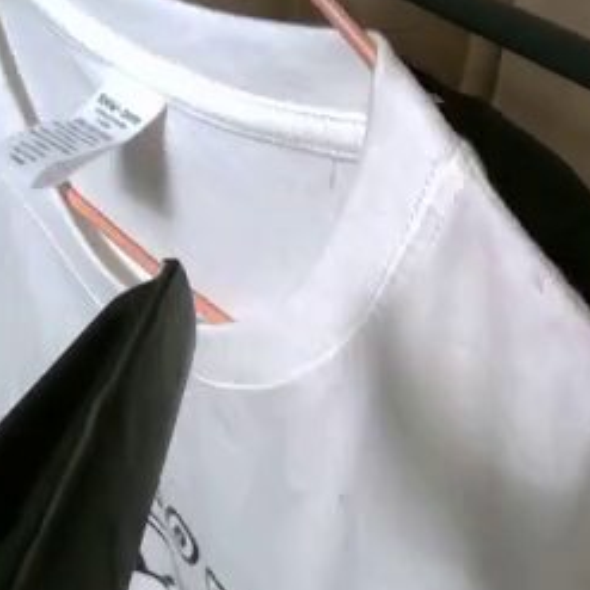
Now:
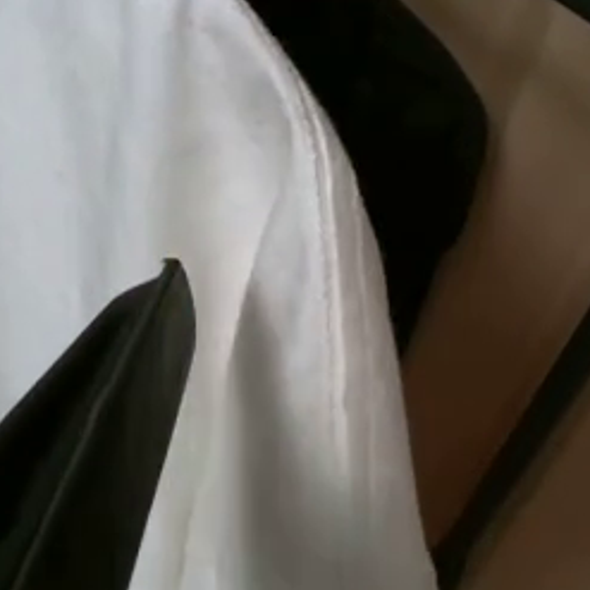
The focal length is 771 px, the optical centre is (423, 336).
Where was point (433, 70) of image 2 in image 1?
[547, 181]
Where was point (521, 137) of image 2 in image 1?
out of view
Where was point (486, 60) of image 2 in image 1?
out of view
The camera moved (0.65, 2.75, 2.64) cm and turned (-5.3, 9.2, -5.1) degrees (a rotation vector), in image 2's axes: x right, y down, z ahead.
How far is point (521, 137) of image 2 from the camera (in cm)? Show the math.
Same point in image 1: out of view, so can't triangulate
Depth by eye: about 73.3 cm
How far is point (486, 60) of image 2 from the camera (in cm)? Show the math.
Same point in image 1: out of view, so can't triangulate
Depth by eye: about 73.2 cm
